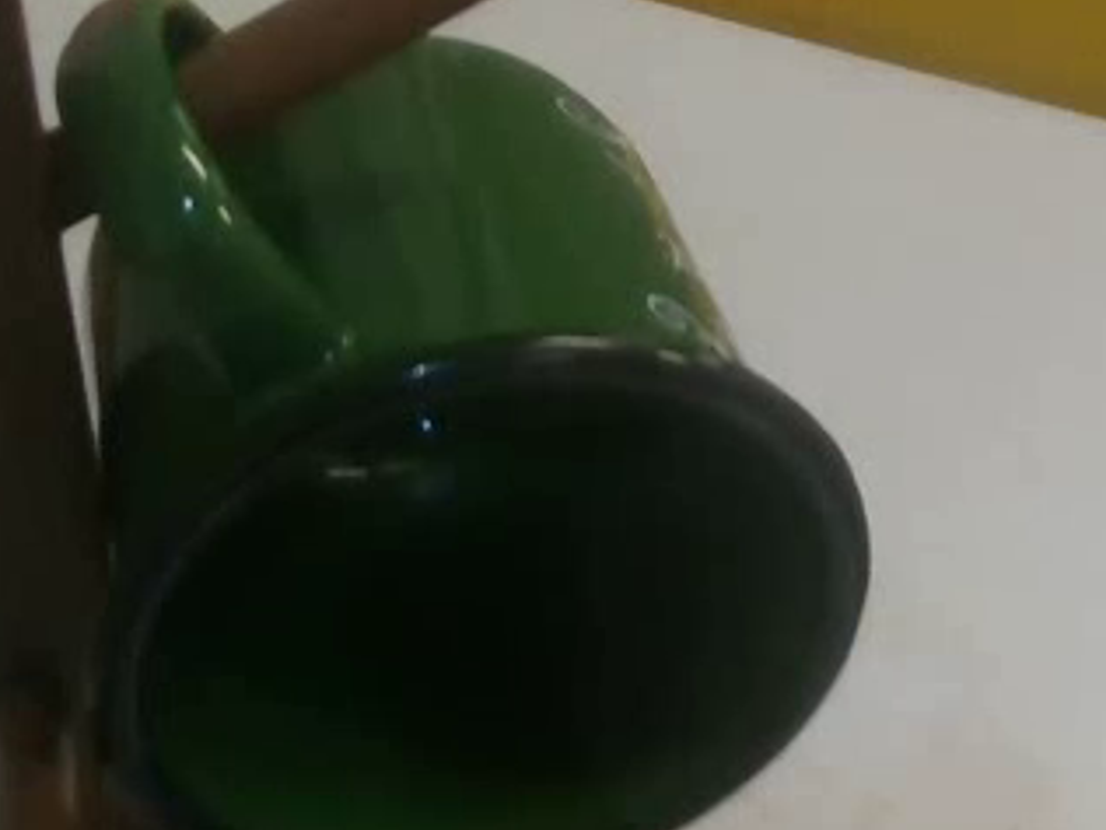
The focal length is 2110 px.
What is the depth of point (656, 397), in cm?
22.7
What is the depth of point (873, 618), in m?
0.56
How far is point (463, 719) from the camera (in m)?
0.29
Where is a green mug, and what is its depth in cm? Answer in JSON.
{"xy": [488, 572], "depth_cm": 29.8}
